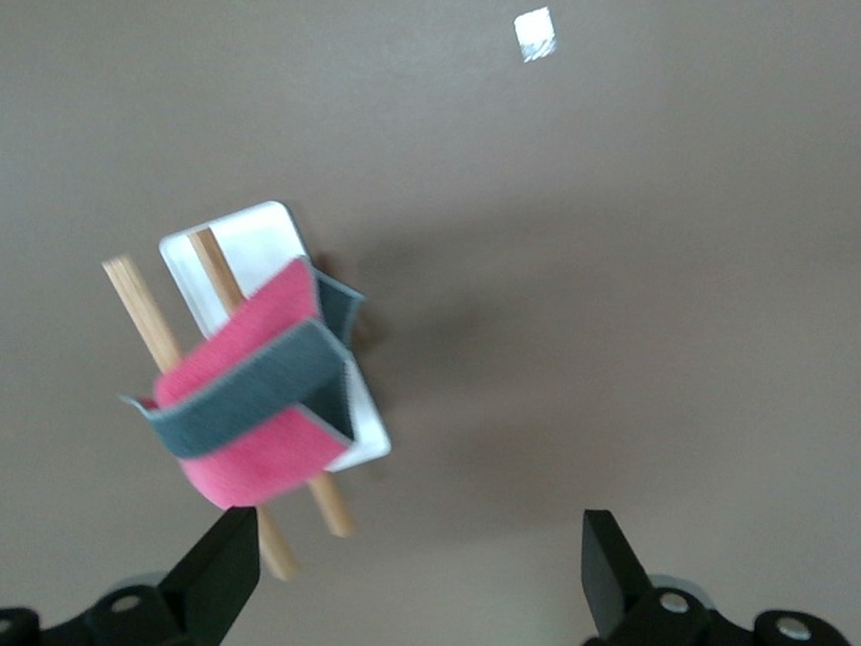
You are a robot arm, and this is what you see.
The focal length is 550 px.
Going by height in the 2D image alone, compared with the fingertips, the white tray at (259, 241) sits higher.
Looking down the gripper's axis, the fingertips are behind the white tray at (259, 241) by 283 mm.
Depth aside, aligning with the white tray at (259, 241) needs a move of 148 mm to the left and 94 mm up.
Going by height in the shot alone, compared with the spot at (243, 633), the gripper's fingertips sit higher.
